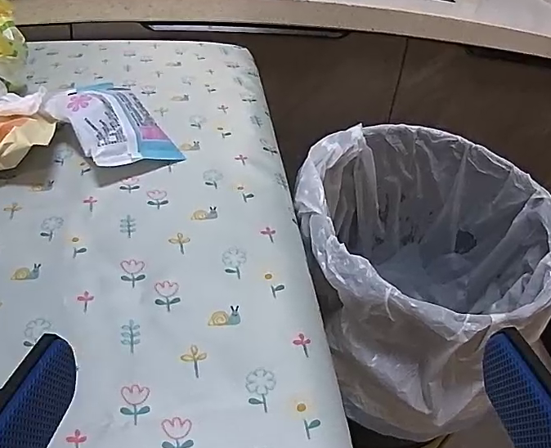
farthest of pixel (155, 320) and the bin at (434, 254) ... bin at (434, 254)
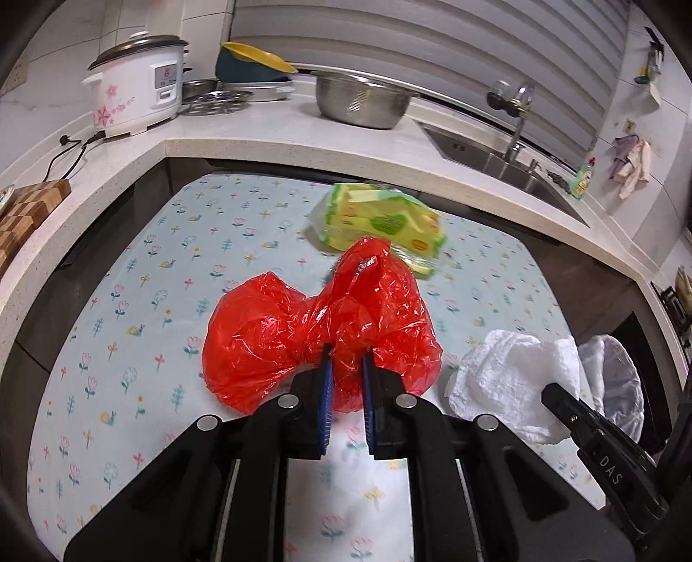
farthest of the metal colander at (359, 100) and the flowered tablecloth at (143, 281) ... metal colander
